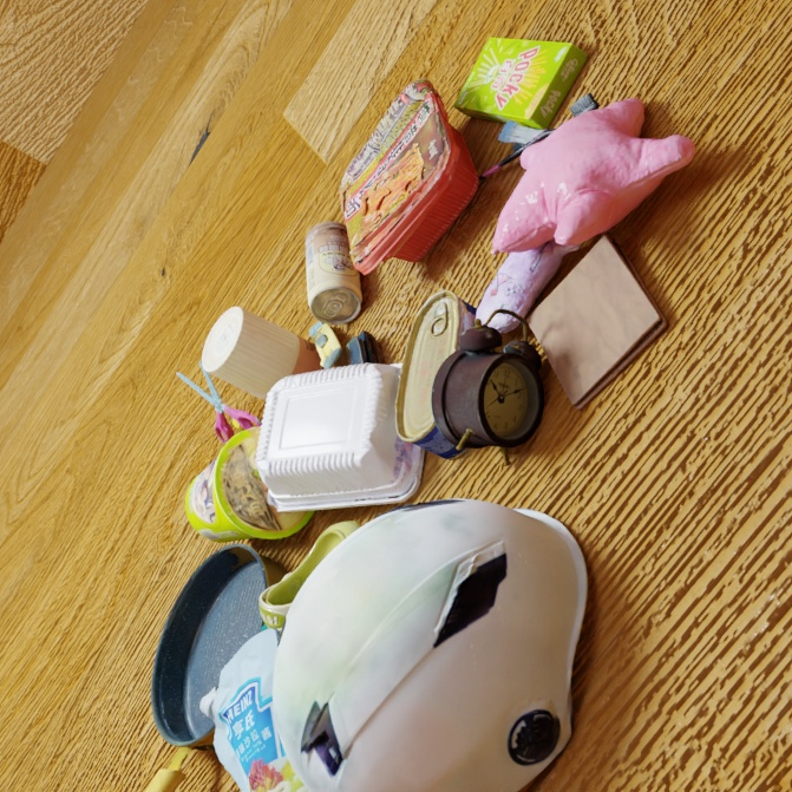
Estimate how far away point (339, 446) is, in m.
0.97
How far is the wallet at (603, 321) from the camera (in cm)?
85.7
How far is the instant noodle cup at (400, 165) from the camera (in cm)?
111.2
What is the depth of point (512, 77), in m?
1.08
